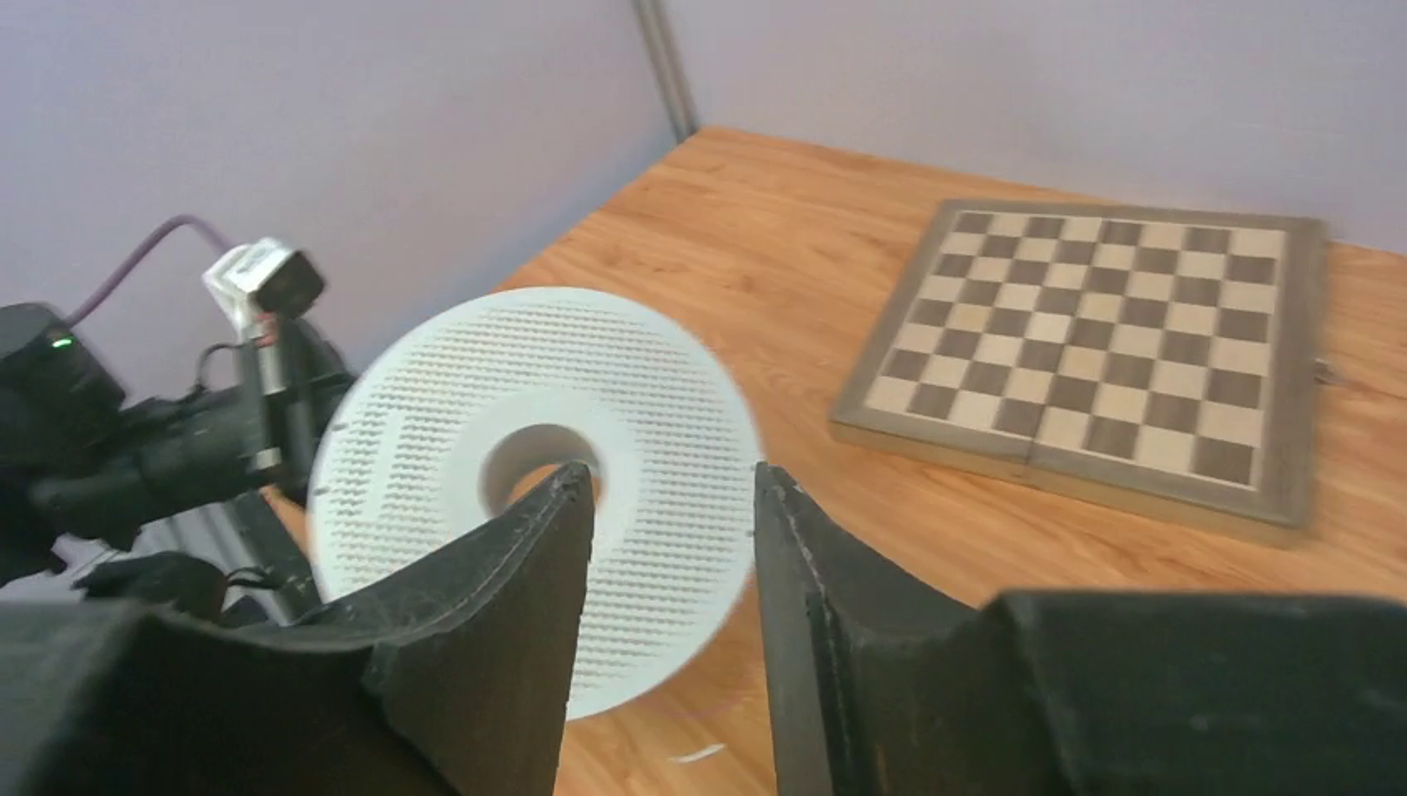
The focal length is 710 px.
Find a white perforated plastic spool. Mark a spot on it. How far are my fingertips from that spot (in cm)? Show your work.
Where the fingertips would meet: at (667, 480), depth ≈ 14.9 cm
White perforated plastic spool: at (550, 373), depth ≈ 33.0 cm
Forward = object depth − fingertip depth = 33.0 − 14.9 = 18.1 cm
Right of the fingertips ≈ -6.2 cm
Down from the fingertips ≈ -2.7 cm
Distance = √(forward² + right² + down²) = √(18.1² + (-6.2)² + (-2.7)²) = 19.3 cm
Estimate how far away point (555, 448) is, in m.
0.332
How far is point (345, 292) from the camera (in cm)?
76.1
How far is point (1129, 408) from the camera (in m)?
0.467
